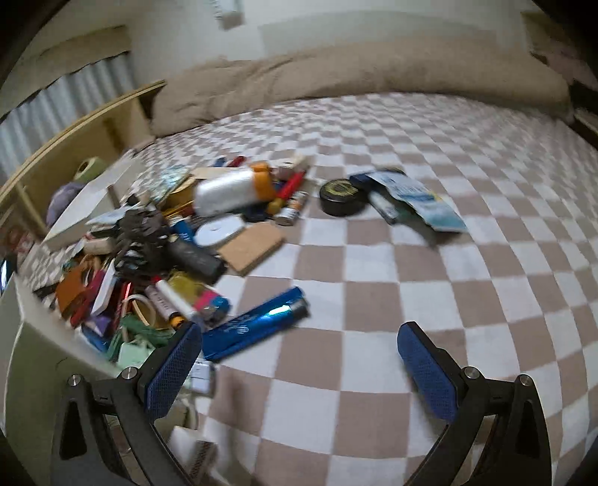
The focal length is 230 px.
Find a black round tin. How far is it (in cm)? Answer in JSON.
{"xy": [342, 196], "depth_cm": 21.3}
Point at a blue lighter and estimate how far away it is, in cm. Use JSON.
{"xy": [254, 329], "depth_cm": 14.1}
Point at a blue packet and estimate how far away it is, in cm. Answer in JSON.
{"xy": [422, 202], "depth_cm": 18.1}
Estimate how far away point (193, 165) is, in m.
0.447
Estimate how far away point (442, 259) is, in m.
0.155
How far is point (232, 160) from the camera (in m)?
0.377
